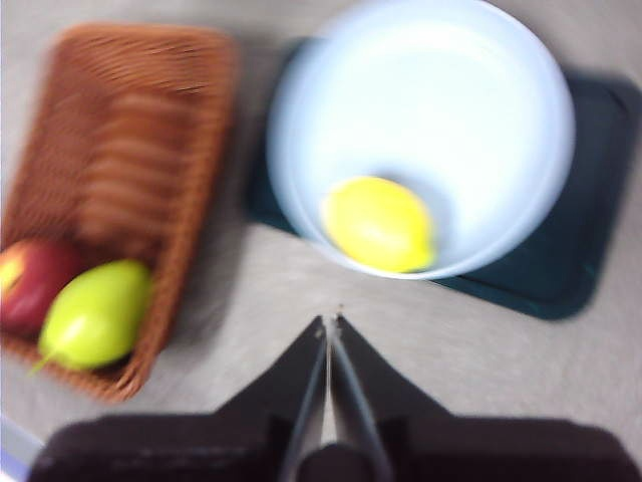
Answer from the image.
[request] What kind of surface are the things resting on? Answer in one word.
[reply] Table
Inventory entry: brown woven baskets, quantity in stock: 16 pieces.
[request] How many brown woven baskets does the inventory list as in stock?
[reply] 16 pieces
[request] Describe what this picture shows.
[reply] A gripper points at a table with a white round dish holding a yellow lemon-like fruit on a dark tray, next to a brown basket with a red fruit and a green pear-like fruit.
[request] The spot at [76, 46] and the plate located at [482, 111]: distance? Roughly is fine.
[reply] It's about 13 inches.
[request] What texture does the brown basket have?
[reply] It has a woven, wicker-like texture.
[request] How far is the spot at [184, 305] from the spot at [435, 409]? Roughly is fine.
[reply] It comes to 13 inches.
